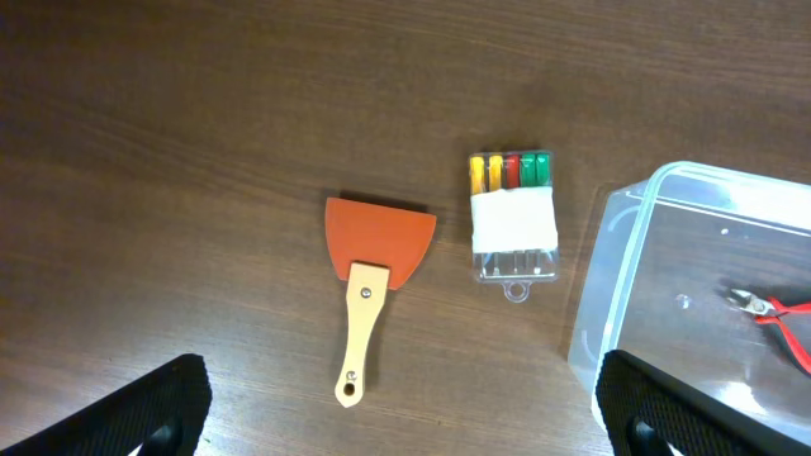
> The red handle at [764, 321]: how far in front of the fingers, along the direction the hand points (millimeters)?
roughly 208 millimeters
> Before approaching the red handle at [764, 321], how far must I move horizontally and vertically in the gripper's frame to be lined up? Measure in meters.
0.306 meters to the right, 0.152 meters down
